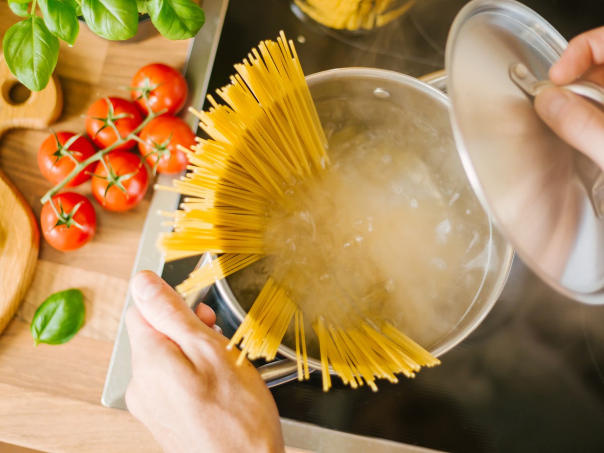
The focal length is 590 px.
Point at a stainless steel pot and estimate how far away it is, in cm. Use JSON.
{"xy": [439, 121], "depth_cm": 42.6}
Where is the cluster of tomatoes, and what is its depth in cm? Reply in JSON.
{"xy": [121, 154], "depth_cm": 46.6}
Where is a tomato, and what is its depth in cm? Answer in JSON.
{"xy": [118, 177], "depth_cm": 44.6}
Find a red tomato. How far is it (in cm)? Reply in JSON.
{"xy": [68, 221], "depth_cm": 43.8}
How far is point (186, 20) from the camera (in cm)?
41.0
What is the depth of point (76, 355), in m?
0.456
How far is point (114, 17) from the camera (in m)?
0.388
